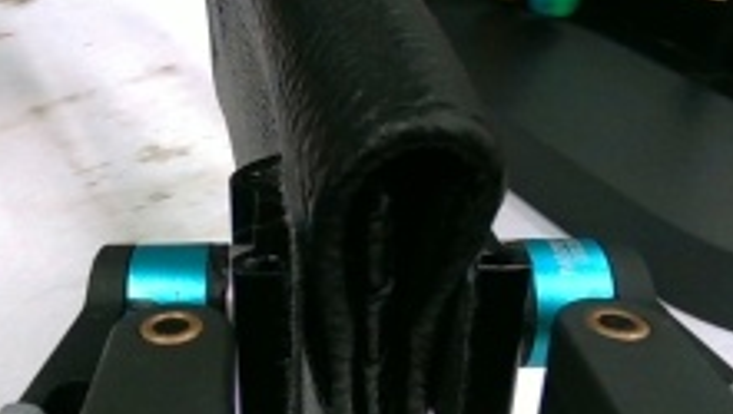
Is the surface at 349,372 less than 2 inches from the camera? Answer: no
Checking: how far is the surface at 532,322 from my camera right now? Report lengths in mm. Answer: It's 89 millimeters away.
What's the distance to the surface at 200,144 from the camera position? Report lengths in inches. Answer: 12.4 inches, roughly.
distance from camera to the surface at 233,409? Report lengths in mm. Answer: Roughly 64 millimeters.
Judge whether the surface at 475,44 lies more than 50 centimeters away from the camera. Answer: no
